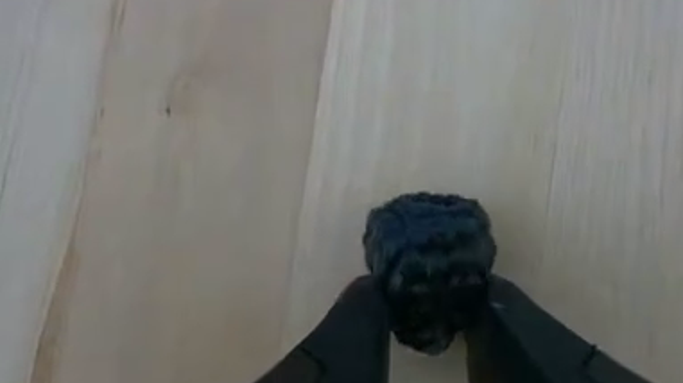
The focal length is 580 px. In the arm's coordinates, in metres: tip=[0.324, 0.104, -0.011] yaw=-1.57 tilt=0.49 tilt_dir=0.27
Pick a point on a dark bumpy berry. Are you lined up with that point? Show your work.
Dark bumpy berry: pixel (429, 253)
Spot straight below the gripper: (429, 301)
Offset right in the image ≈ 0.002 m
Offset up in the image ≈ 0.008 m
Image right, in the arm's axes = (cos(yaw), sin(yaw)) = (cos(-1.57), sin(-1.57)) = (0.001, -1.000)
Image up, in the arm's axes = (-sin(yaw), cos(yaw)) = (1.000, 0.001)
Move = offset right · image right + offset up · image up = 0.002 · (0.001, -1.000) + 0.008 · (1.000, 0.001) = (0.008, -0.002) m
Goal = tip + move = (0.324, 0.104) + (0.008, -0.002) = (0.332, 0.102) m
Distance to move = √(0.008² + (-0.002)²) = 0.008 m
Lined up (within 0.02 m)? 0.008 < 0.02, so yes
